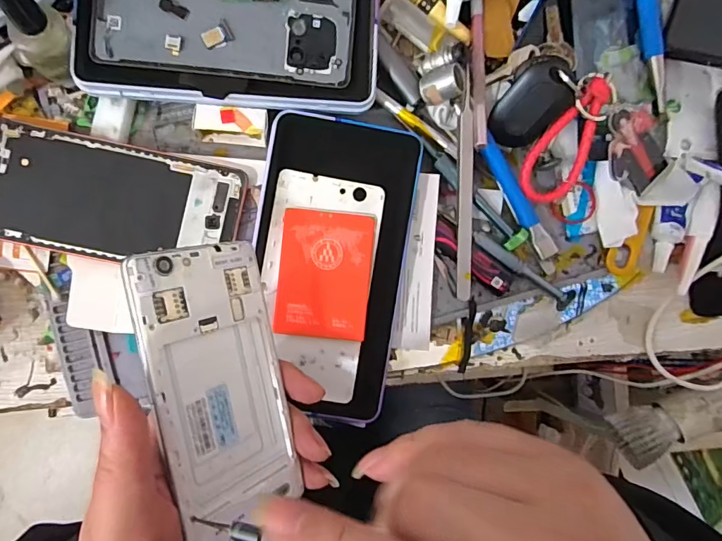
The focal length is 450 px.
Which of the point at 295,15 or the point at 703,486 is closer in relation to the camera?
the point at 295,15

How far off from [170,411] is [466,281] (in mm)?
205

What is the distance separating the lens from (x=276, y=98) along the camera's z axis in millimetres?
281

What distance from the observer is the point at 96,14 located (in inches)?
10.44

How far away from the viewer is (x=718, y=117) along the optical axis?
1.113ft

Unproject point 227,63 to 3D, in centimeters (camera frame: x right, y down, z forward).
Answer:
(-8.5, -13.0, 27.8)

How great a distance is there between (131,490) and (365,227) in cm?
19.1

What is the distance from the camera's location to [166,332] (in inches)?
7.58

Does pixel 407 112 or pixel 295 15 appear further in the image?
pixel 407 112

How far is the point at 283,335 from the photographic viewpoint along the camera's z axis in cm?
28.0

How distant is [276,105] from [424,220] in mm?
123

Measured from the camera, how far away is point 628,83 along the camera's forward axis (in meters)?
0.33

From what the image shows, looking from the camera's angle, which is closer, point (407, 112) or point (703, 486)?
point (407, 112)

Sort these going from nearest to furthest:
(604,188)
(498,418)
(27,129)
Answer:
(27,129), (604,188), (498,418)

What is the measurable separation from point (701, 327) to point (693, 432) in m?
0.09

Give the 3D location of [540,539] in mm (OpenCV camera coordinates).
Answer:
(48, 73, 125)

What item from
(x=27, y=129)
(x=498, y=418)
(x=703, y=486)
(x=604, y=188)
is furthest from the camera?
(x=498, y=418)

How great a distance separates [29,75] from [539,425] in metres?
0.88

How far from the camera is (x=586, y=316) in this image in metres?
0.35

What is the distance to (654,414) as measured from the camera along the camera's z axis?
1.306 feet

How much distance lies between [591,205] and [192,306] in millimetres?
287

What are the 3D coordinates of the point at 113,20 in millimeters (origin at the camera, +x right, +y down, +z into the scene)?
(-155, -156, 268)

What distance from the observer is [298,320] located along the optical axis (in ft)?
0.92
